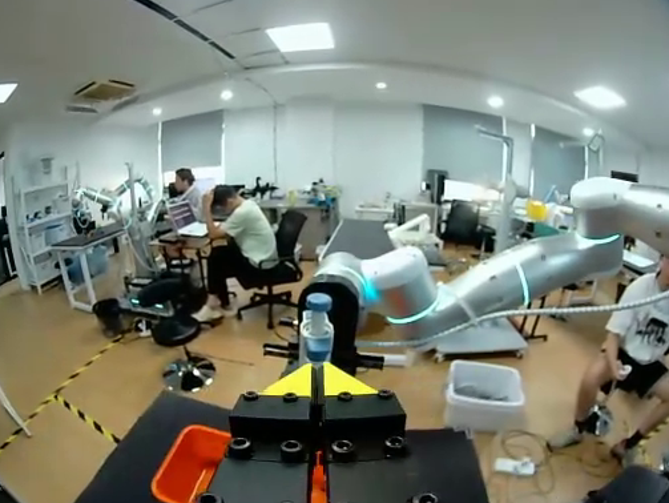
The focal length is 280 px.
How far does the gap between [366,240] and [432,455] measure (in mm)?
1567

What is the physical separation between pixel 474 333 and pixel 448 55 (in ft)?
9.317

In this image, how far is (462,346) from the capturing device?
1.779 metres

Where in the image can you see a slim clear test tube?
(315, 333)

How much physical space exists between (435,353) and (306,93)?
4201mm

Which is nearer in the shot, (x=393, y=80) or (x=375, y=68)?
(x=375, y=68)

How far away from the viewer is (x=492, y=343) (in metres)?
1.780

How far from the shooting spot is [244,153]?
4.897 m

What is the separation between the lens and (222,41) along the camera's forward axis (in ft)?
6.798

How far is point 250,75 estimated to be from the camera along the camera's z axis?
2951 millimetres

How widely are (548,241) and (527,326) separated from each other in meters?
2.359

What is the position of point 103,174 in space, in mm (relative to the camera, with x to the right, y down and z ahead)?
(-4099, -1425, 3658)

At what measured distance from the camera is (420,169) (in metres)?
4.777

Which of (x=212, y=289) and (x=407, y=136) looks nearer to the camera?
(x=212, y=289)

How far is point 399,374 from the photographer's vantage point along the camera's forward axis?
170.4 centimetres

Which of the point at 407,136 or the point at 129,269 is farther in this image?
the point at 407,136

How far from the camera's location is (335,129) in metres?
4.675

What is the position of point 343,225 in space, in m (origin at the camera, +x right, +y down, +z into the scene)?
(0.078, -0.213, 2.327)
